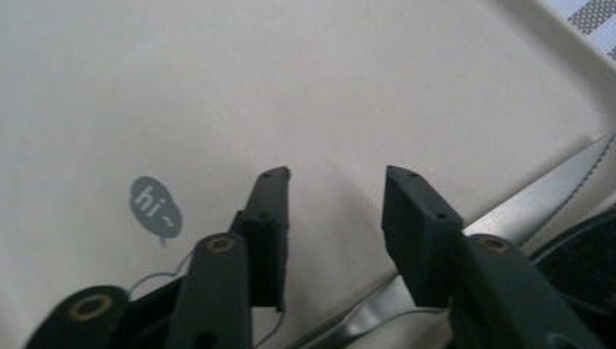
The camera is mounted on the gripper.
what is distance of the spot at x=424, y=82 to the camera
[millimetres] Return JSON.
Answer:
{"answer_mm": 142}
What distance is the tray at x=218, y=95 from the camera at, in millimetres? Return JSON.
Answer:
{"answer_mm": 148}
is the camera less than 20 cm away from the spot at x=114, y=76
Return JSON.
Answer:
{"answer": true}
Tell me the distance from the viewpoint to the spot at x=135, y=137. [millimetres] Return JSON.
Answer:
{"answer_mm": 148}
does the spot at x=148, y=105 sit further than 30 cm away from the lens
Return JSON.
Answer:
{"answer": false}
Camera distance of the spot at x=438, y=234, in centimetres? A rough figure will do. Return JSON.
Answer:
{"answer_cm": 7}
